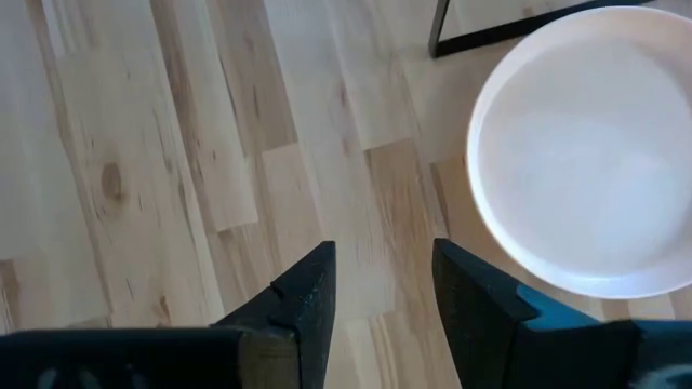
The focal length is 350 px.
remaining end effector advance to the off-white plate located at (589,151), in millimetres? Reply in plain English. Roughly 143 mm.
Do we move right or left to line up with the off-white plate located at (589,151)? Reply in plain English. The off-white plate located at (589,151)? right.
